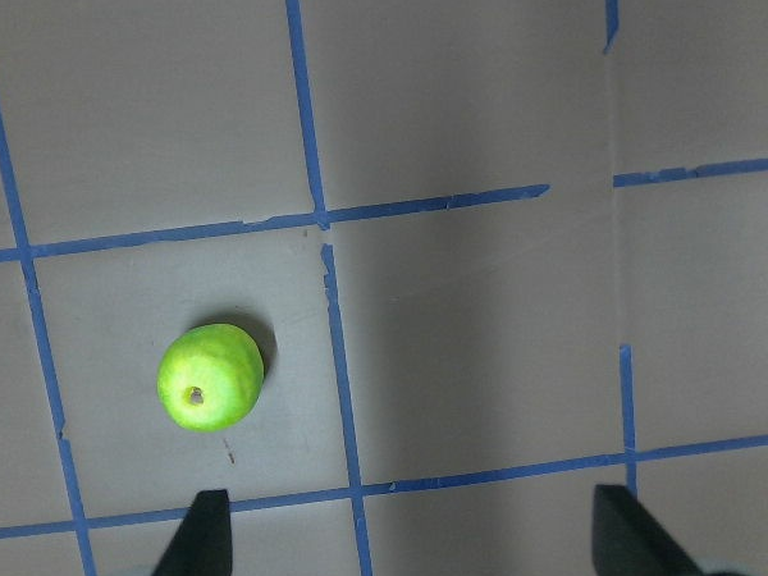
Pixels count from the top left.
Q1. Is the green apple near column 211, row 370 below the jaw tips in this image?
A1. no

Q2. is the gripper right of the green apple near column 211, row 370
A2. yes

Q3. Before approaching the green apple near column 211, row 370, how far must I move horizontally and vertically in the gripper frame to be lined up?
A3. left by 0.122 metres and down by 0.032 metres

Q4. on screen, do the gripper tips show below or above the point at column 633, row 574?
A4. above

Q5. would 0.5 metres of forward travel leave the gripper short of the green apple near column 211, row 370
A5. no

